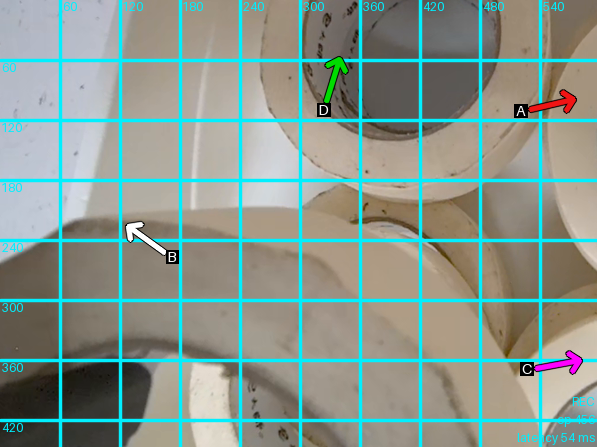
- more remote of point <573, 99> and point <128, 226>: point <573, 99>
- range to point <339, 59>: 28cm
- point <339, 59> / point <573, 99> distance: 11cm
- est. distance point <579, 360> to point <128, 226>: 16cm
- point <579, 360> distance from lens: 19cm
